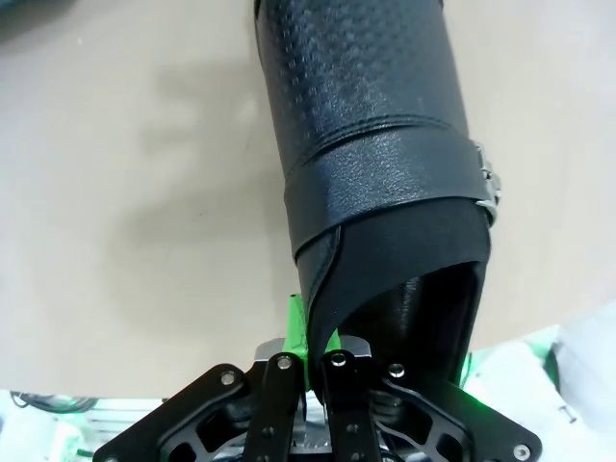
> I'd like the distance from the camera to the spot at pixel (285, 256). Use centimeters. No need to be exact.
The spot at pixel (285, 256) has a depth from the camera of 22 centimetres.
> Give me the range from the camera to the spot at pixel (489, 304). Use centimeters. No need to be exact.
Along the camera's viewing axis, the spot at pixel (489, 304) is 27 centimetres out.
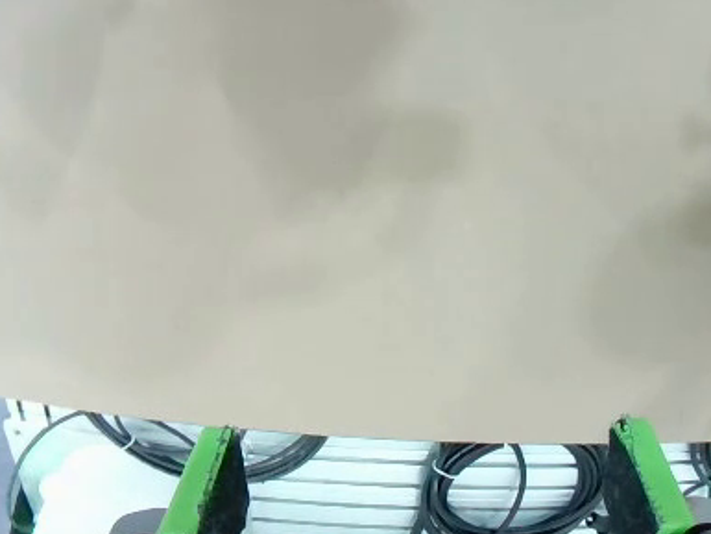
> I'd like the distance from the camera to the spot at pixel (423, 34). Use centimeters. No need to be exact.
The spot at pixel (423, 34) has a depth from the camera of 29 centimetres.
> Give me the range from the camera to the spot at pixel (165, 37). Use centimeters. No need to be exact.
Along the camera's viewing axis, the spot at pixel (165, 37) is 29 centimetres out.
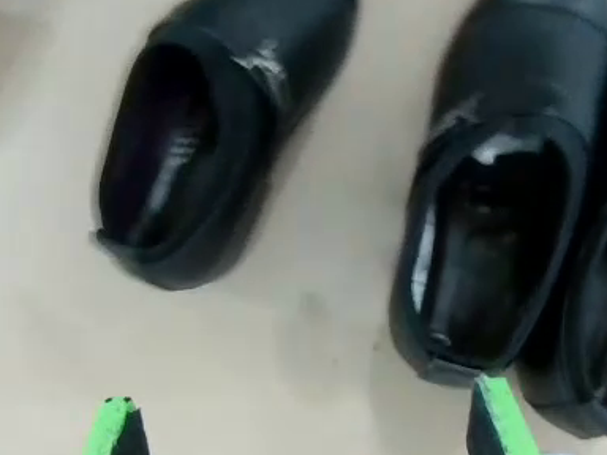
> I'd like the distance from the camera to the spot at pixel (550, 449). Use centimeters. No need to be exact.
The spot at pixel (550, 449) has a depth from the camera of 30 centimetres.
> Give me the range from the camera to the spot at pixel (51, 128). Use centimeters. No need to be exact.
Along the camera's viewing axis, the spot at pixel (51, 128) is 38 centimetres out.
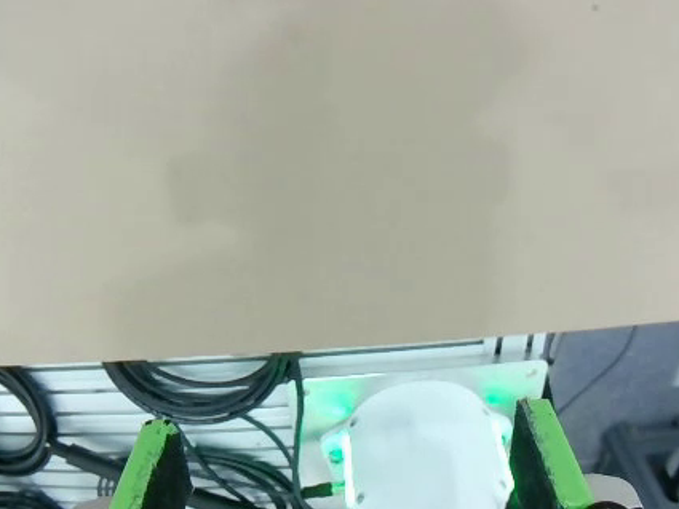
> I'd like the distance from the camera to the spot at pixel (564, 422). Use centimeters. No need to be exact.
The spot at pixel (564, 422) has a depth from the camera of 165 centimetres.
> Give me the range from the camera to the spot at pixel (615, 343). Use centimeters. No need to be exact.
Along the camera's viewing axis, the spot at pixel (615, 343) is 152 centimetres out.
